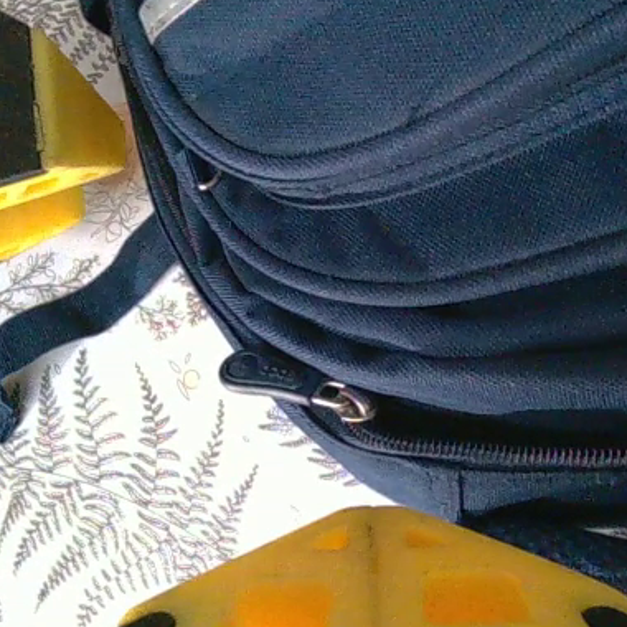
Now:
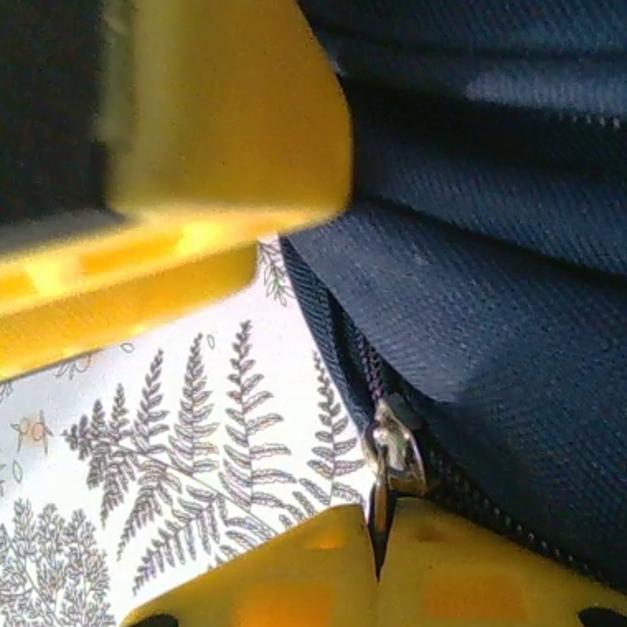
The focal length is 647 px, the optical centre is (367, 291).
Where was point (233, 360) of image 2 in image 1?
[75, 380]
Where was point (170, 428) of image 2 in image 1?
[32, 441]
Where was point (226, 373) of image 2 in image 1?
[72, 390]
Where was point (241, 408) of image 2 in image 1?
[86, 413]
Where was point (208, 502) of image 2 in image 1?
[67, 488]
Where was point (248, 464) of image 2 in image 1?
[95, 452]
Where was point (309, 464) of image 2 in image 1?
[139, 441]
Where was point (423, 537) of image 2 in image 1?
on the gripper
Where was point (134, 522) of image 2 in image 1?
[9, 520]
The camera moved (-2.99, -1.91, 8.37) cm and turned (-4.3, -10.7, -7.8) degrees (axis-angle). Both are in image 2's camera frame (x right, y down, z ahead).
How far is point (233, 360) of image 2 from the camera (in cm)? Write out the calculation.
Match in image 1: (75, 380)
Lens distortion: small
Without the rotation = (75, 380) rotated by (4.3, 10.7, 7.8) degrees = (206, 297)
Shift in y = 297 - 360 = -63 px
Pixels from centre = 297 - 291 = 6 px
Depth = (focal length * move down - pixels from centre * move ahead) / shift = (647 * (-1.91) - 6 * 8.37) / (-63) = (-1235.77 - 50.22) / (-63) = -1285.99 / (-63) = 20.4 cm
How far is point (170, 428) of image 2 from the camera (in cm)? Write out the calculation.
Match in image 1: (32, 441)
Lens distortion: small
Without the rotation = (32, 441) rotated by (4.3, 10.7, 7.8) degrees = (164, 347)
Shift in y = 347 - 428 = -81 px
Pixels from centre = 347 - 291 = 56 px
Depth = (focal length * move down - pixels from centre * move ahead) / shift = (647 * (-1.91) - 56 * 8.37) / (-81) = (-1235.77 - 468.72) / (-81) = -1704.49 / (-81) = 21.0 cm
